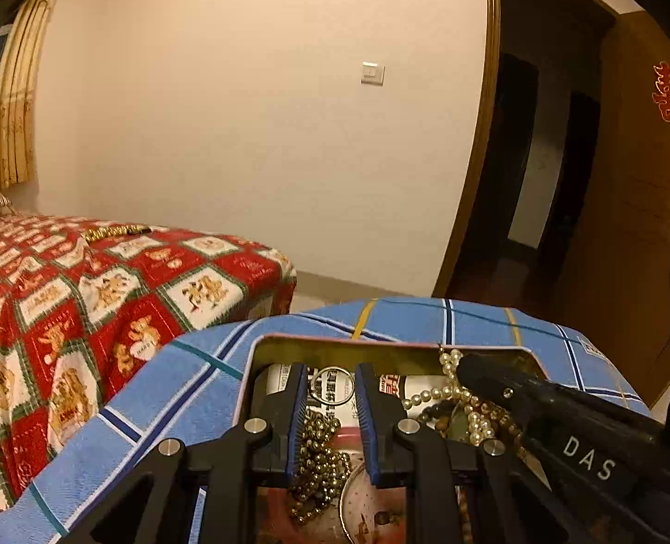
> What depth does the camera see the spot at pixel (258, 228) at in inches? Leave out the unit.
51.3
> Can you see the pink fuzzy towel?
no
